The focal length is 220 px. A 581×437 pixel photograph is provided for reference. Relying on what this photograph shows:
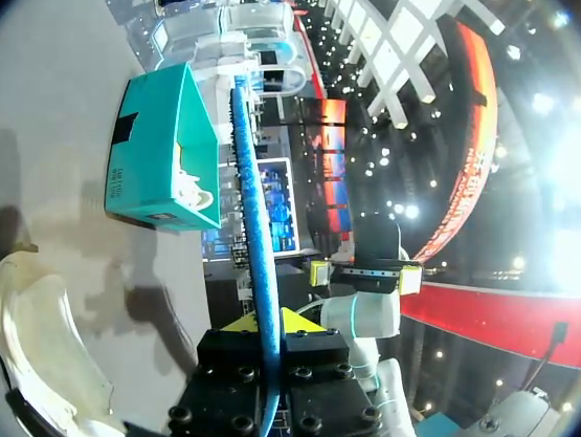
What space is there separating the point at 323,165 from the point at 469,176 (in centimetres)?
440.7

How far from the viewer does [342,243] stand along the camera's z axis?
634.6 cm

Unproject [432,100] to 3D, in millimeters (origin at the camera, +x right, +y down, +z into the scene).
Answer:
(3015, -2536, 3479)

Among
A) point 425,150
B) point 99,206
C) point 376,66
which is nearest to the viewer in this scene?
point 99,206

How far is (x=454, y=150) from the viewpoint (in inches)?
127.84

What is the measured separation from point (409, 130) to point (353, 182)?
2.52m

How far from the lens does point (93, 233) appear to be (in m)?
0.24

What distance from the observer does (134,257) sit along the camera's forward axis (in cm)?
36.6

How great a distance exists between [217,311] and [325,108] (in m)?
6.43

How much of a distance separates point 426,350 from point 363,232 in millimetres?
5645

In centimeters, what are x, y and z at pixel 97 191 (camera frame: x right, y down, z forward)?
(-31.5, -5.0, 26.0)

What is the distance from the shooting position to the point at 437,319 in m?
3.08

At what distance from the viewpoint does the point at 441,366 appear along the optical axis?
3.31 meters

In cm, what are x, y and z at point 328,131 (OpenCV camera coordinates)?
(116.8, -268.7, 642.2)

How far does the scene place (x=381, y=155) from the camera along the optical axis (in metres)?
5.51

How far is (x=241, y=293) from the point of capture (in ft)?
7.85

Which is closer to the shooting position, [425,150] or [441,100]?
[441,100]

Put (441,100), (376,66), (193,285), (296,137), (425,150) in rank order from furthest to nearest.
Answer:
1. (296,137)
2. (376,66)
3. (425,150)
4. (441,100)
5. (193,285)

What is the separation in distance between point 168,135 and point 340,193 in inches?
252.03

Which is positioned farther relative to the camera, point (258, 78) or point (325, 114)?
point (325, 114)

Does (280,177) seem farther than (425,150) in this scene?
Yes

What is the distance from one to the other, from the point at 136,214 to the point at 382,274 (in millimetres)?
417

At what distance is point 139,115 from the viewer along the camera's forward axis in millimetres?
305
